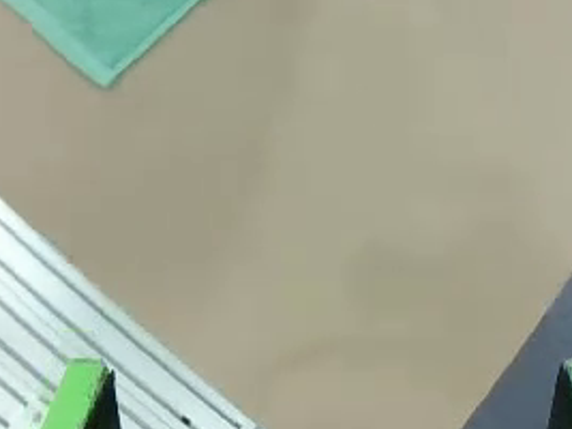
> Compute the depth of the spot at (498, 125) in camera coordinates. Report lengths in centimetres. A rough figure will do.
72 centimetres
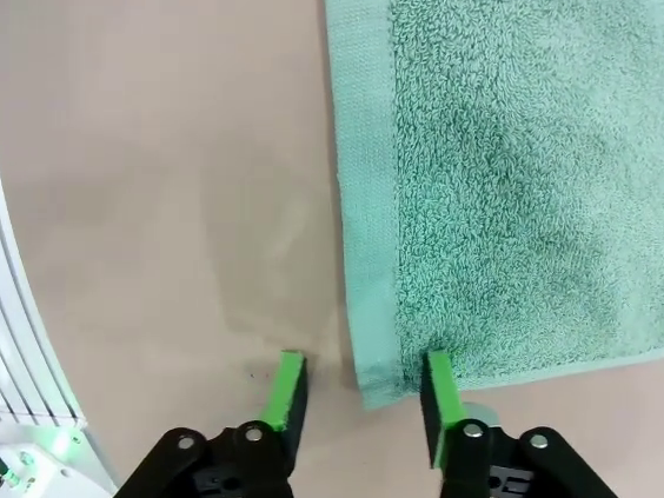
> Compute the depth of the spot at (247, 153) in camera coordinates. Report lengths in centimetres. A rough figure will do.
12 centimetres
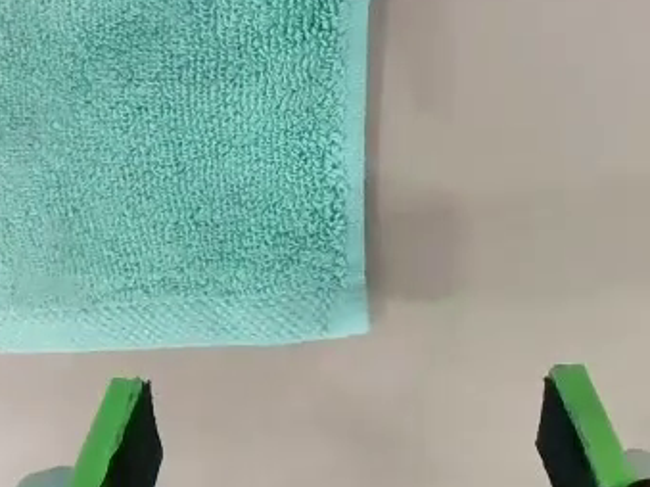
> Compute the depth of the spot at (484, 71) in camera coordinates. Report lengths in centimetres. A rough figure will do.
16 centimetres
